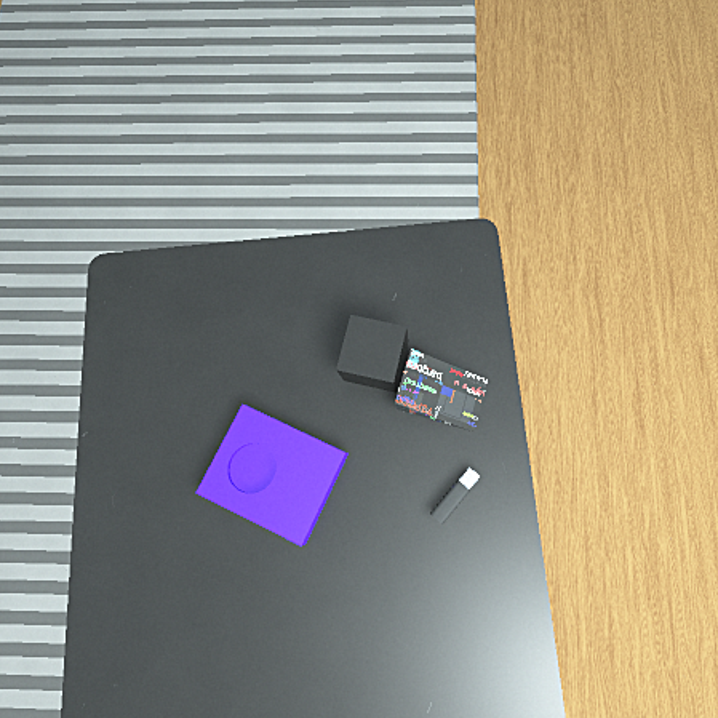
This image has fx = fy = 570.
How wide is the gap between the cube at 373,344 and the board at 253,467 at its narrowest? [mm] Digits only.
59
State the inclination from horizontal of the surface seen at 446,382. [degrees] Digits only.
27
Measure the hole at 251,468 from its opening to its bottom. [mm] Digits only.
6
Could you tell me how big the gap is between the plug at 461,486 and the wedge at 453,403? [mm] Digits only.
33
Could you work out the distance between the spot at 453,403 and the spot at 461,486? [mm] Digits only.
73
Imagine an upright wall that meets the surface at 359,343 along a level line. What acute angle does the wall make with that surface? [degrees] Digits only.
90
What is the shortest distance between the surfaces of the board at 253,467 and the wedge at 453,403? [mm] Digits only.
60
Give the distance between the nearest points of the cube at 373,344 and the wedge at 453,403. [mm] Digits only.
5
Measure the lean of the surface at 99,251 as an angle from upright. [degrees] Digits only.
87
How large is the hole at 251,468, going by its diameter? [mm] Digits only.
43
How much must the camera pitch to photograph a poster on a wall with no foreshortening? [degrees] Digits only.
76
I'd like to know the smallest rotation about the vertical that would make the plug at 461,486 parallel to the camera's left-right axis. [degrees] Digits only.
48
